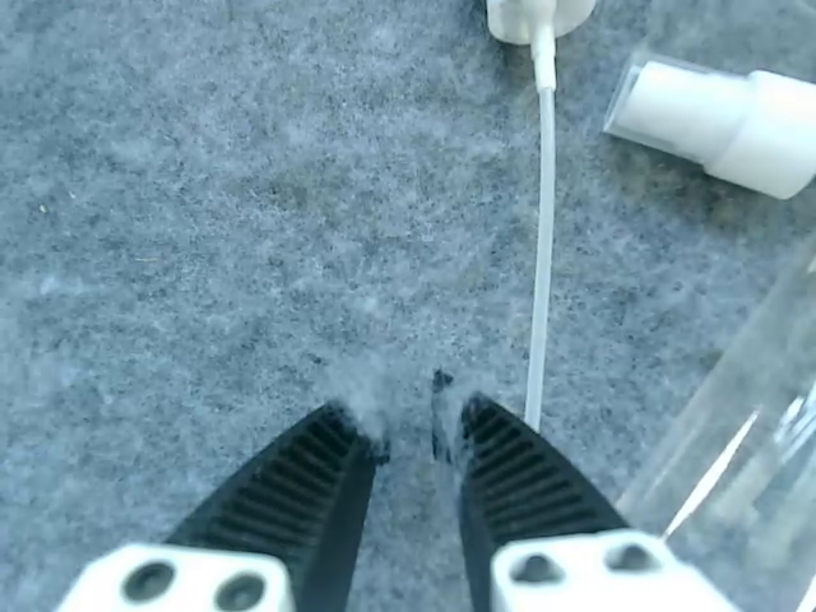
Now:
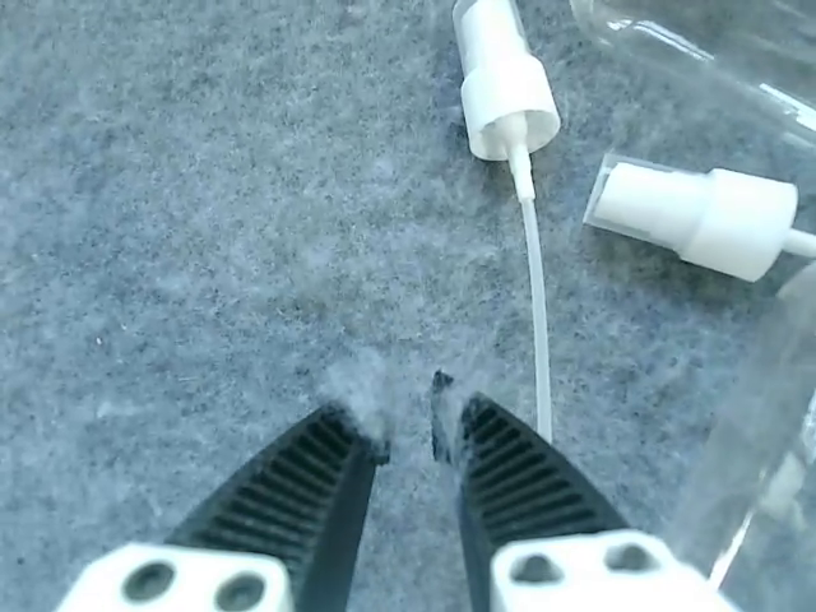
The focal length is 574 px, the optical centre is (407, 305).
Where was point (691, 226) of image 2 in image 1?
[725, 137]
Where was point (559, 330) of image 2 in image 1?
[560, 242]
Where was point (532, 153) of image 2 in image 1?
[557, 38]
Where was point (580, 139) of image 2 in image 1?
[610, 29]
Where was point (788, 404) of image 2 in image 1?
[789, 340]
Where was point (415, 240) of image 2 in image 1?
[412, 127]
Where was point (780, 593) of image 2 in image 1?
[752, 527]
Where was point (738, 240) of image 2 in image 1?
[774, 157]
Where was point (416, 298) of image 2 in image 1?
[408, 193]
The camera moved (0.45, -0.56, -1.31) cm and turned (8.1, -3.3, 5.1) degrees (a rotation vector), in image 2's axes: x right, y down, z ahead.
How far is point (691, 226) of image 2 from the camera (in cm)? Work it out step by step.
In image 1: (725, 137)
Lens distortion: small
Without the rotation = (725, 137) rotated by (-8.1, 3.3, -5.1) degrees = (745, 189)
Parallax in x = 745 - 691 = 54 px
Pixels from centre = 745 - 407 = 338 px
Depth = (focal length * move right - pixels from centre * move ahead) / parallax = (574 * 0.45 - 338 * (-1.31)) / 54 = (258.3 - (-442.78)) / 54 = 701.08 / 54 = 13.0 cm
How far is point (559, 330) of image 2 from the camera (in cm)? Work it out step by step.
In image 1: (560, 242)
Lens distortion: small
Without the rotation = (560, 242) rotated by (-8.1, 3.3, -5.1) degrees = (592, 308)
Parallax in x = 592 - 559 = 33 px
Pixels from centre = 592 - 407 = 185 px
Depth = (focal length * move right - pixels from centre * move ahead) / parallax = (574 * 0.45 - 185 * (-1.31)) / 33 = (258.3 - (-242.35)) / 33 = 500.65 / 33 = 15.2 cm
